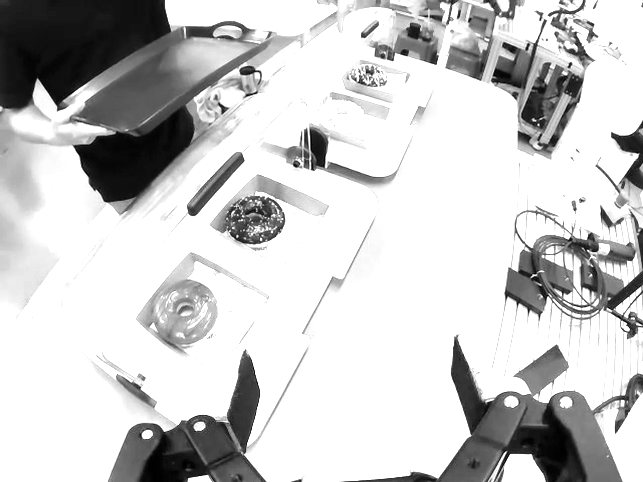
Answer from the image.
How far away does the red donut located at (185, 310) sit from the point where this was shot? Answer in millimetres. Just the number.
474
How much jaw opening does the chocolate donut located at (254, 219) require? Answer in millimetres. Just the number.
94
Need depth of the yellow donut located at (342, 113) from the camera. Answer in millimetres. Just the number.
802
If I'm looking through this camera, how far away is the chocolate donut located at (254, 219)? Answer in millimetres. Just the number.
577
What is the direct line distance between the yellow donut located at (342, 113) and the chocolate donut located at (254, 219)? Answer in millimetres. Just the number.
383
